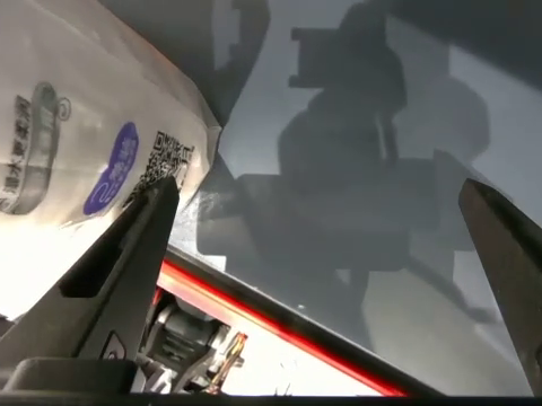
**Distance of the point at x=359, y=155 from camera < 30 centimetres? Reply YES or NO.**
YES

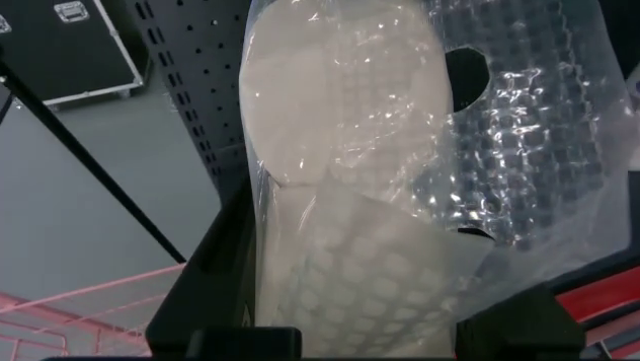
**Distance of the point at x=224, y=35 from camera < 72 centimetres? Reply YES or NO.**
YES

